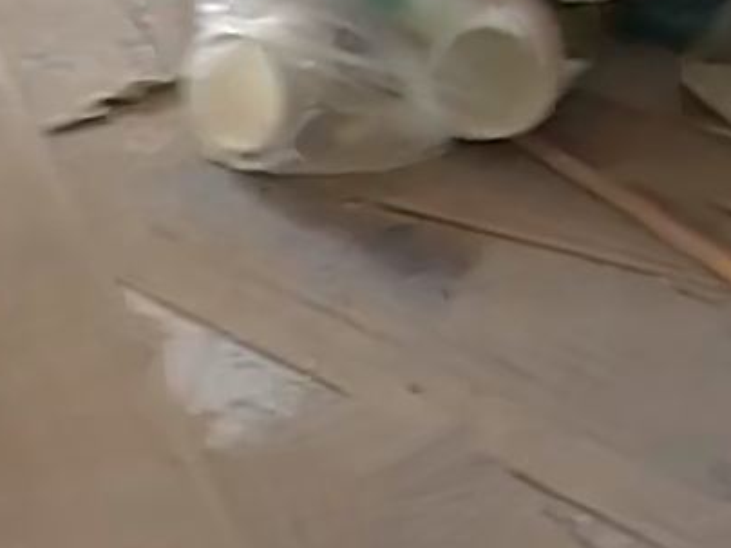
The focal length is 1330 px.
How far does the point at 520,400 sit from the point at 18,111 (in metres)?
0.563

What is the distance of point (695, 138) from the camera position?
4.456ft

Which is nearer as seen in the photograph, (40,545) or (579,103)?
(40,545)

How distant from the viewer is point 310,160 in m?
1.320

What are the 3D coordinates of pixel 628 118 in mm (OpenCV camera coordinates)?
(245, -149, 1358)

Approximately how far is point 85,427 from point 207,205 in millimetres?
269

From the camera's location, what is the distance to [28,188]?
123.5cm

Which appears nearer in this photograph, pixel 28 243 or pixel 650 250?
pixel 28 243

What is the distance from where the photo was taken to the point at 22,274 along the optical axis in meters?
1.157

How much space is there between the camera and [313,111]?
50.43 inches

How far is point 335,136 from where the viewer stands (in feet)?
4.328

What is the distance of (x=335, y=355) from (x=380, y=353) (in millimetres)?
39

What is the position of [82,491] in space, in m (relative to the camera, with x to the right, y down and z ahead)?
(-0.221, 0.171, 1.026)

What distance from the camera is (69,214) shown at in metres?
1.216

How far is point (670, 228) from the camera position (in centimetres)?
133.6

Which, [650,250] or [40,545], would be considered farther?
[650,250]

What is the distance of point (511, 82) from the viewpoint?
1318mm

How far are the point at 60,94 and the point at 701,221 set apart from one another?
63.8 cm

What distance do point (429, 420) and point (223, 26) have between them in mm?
423

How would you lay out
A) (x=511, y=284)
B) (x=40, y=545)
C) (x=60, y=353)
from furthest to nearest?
(x=511, y=284) > (x=60, y=353) > (x=40, y=545)

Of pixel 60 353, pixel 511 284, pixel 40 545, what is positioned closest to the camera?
pixel 40 545

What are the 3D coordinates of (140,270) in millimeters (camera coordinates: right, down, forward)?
(-201, -3, 1184)

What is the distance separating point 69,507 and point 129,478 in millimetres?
52
